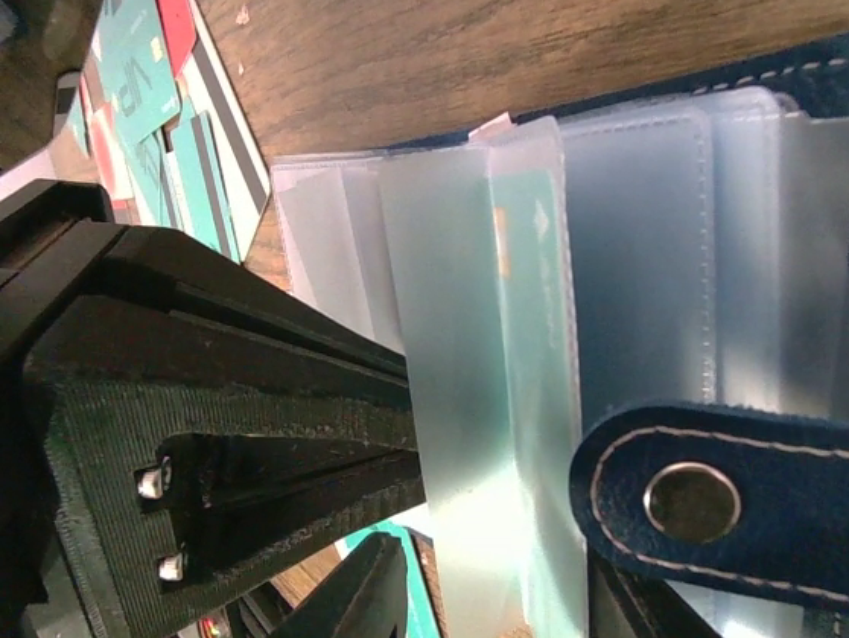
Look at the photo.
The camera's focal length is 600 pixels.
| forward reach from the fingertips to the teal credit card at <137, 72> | 0.23 m |
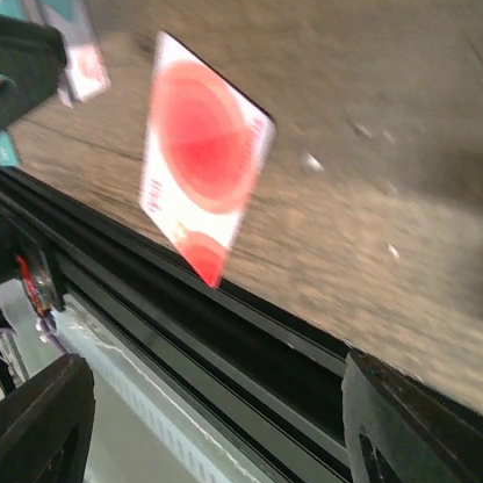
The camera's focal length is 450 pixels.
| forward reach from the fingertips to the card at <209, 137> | 0.08 m |
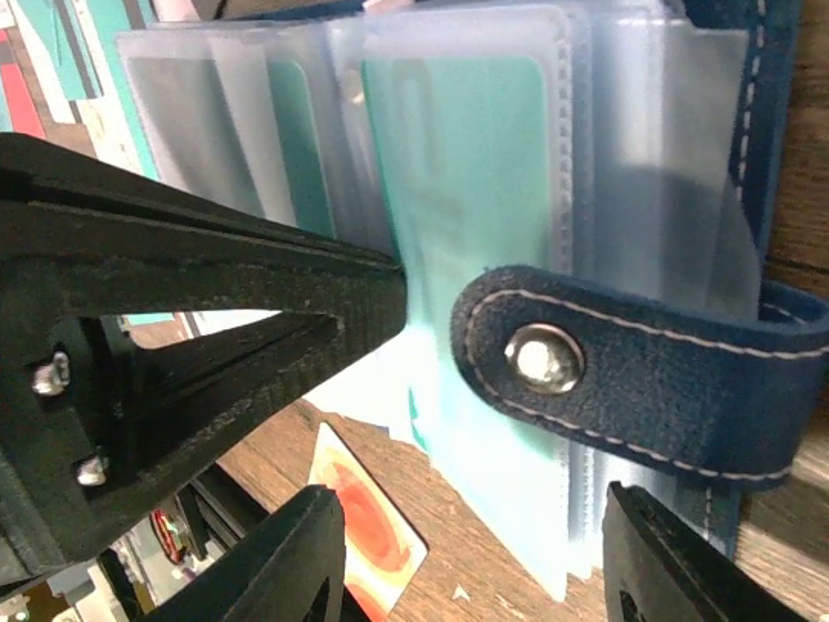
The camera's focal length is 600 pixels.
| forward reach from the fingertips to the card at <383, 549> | 0.08 m |
